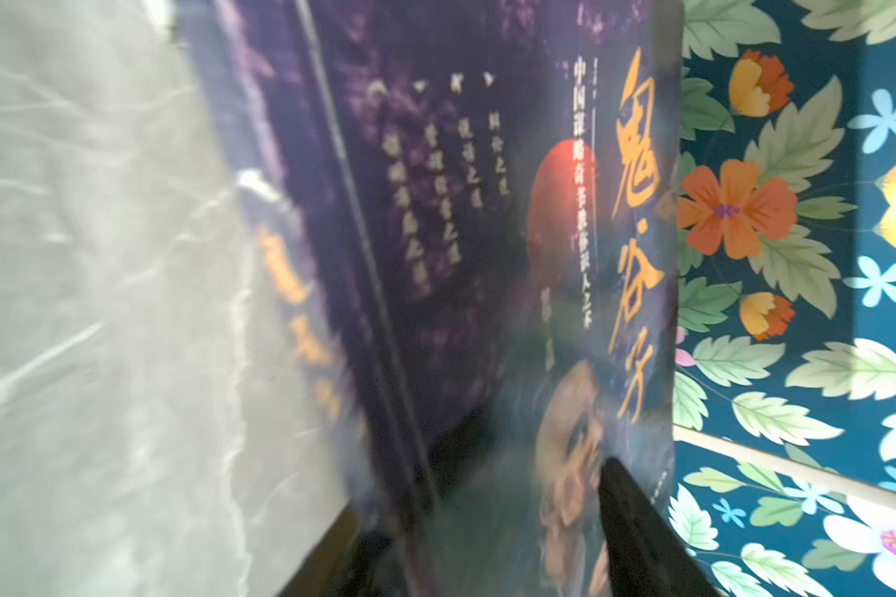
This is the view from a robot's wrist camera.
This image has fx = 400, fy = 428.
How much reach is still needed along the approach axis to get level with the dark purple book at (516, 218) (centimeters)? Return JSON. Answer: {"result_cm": 1.9}
